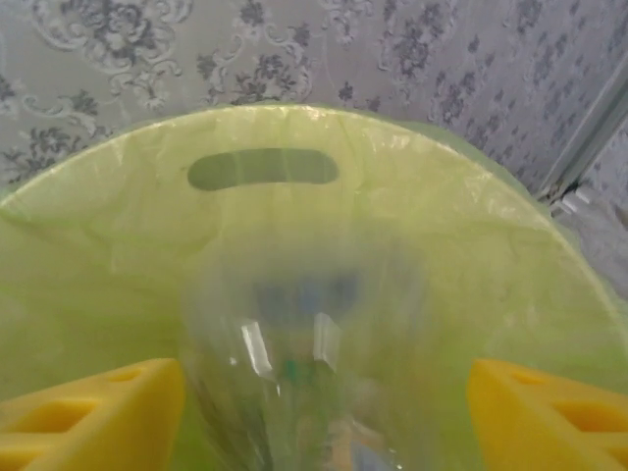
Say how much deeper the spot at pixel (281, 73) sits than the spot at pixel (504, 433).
5.7 inches.
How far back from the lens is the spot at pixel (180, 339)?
10.3 inches.
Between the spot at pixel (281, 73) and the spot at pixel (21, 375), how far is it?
8.0 inches.
